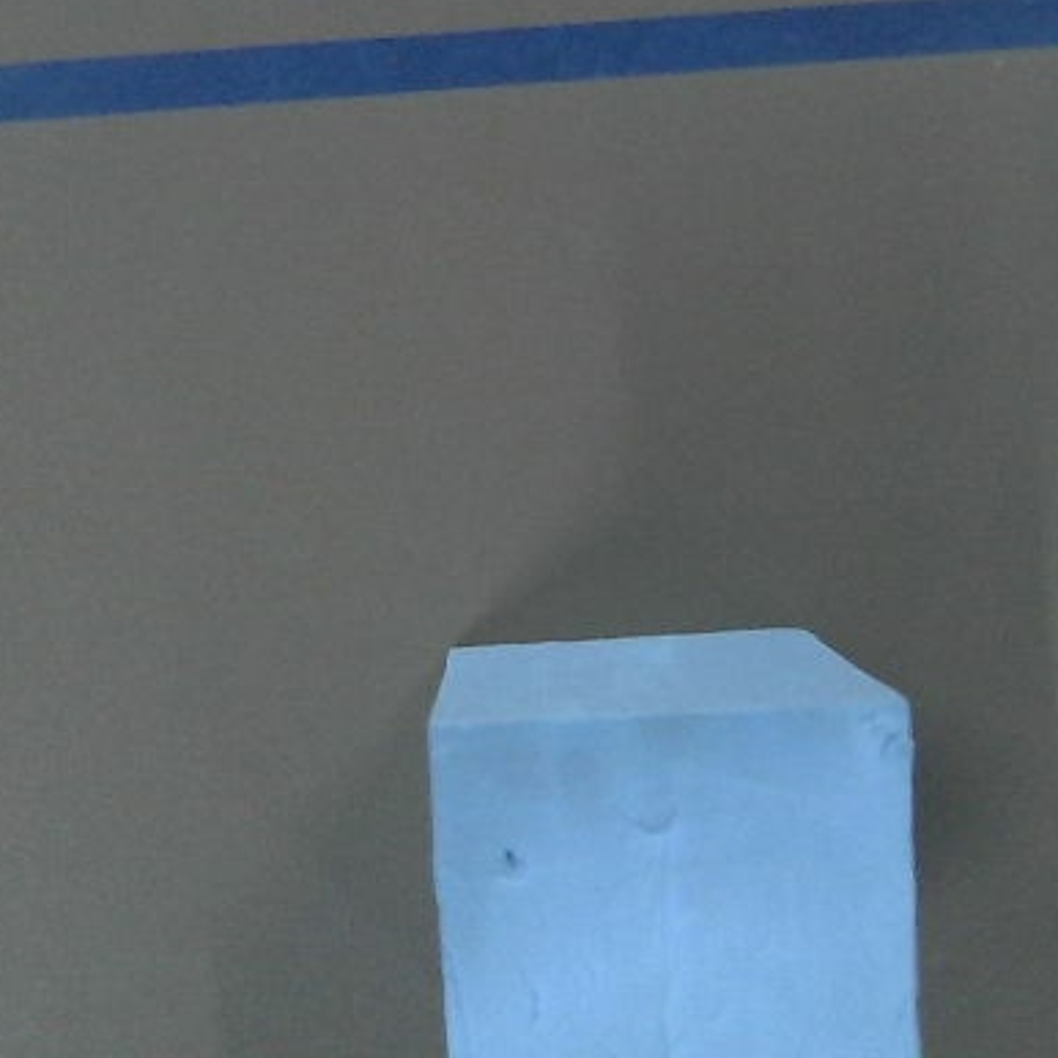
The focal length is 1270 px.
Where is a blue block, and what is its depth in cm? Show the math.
Pixel: (675, 853)
Edges: (438, 851), (912, 842)
Apparent size = √((912 − 438)² + (851 − 842)²) = 474 px
Physical size ≈ 5.8 cm
Distance from the camera = focal length × physical size ÷ apparent size = 1270 × 5.8 ÷ 474 = 15.5 cm
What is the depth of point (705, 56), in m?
0.221
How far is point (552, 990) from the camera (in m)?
0.156
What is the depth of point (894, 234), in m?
0.220
